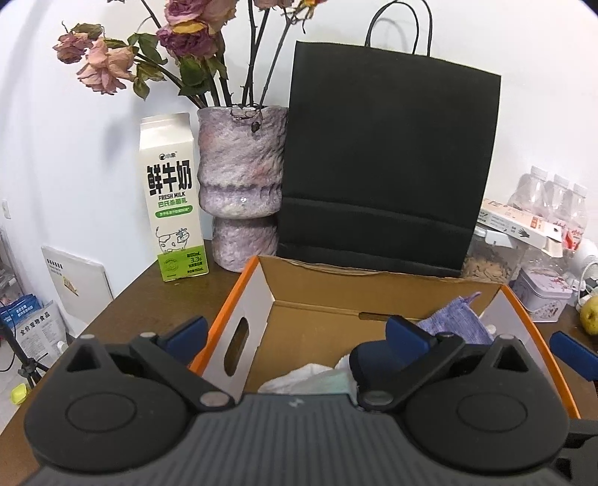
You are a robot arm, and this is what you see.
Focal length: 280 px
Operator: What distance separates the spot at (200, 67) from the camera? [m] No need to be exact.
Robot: Somewhere near 0.29 m.
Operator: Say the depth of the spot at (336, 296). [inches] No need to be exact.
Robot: Close to 13 in.
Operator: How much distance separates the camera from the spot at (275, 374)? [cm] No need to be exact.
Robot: Its depth is about 27 cm.
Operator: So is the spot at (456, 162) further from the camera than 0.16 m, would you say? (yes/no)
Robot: Yes.
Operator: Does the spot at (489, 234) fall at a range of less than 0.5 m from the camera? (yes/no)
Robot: Yes.
